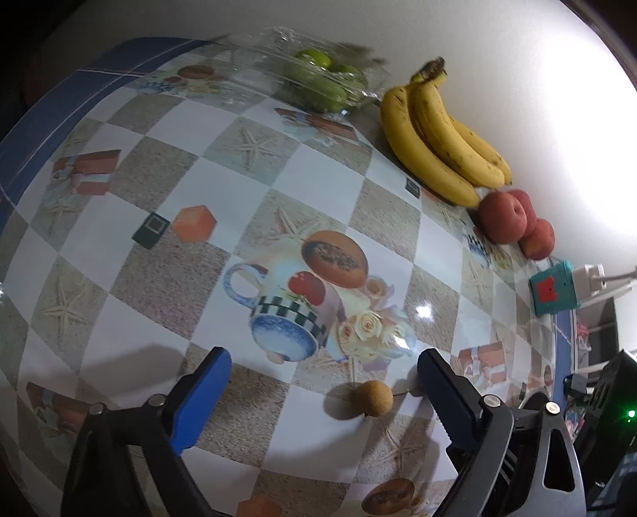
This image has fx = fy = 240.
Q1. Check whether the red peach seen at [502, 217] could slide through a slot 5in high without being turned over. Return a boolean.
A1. True

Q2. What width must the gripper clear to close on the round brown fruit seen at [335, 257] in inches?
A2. Approximately 2.1in.

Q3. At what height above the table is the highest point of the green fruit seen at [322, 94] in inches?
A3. Its top is 1.5in up.

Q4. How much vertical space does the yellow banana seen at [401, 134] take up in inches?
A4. I'd say 2.2in.

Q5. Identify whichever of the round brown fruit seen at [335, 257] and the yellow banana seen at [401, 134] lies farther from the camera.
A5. The yellow banana is the more distant one.

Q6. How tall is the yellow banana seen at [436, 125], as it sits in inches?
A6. I'd say 3.1in.

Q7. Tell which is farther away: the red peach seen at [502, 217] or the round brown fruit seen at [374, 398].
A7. The red peach is the more distant one.

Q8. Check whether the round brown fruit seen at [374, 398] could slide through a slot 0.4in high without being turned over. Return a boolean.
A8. False

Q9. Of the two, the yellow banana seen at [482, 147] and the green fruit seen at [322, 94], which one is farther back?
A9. Probably the yellow banana.

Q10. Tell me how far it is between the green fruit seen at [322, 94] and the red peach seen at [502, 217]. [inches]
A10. The distance is about 10.2in.

